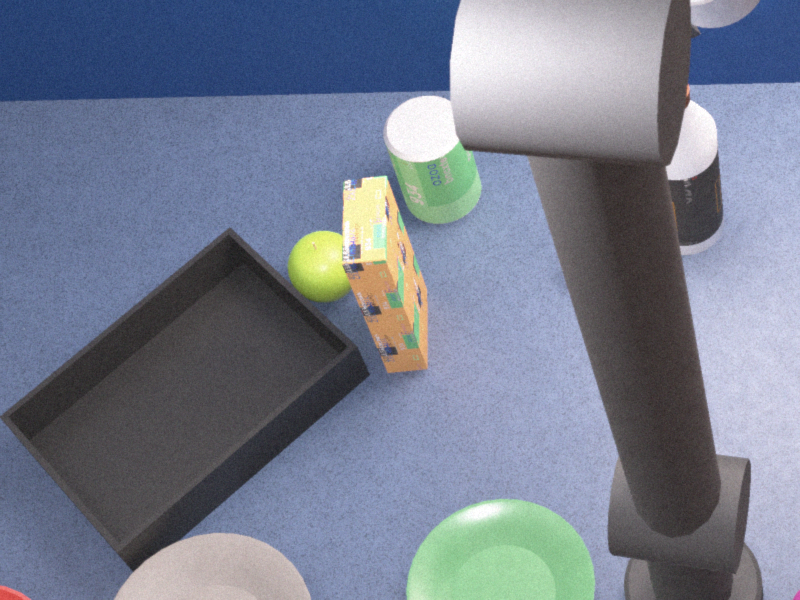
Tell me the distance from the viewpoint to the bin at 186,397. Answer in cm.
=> 165cm
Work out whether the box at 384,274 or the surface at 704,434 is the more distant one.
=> The box at 384,274
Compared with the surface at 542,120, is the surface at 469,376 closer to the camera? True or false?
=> False
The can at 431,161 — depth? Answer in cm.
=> 161cm
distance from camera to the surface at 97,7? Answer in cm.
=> 173cm
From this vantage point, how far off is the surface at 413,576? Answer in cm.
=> 149cm
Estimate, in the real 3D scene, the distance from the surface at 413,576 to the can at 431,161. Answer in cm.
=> 37cm
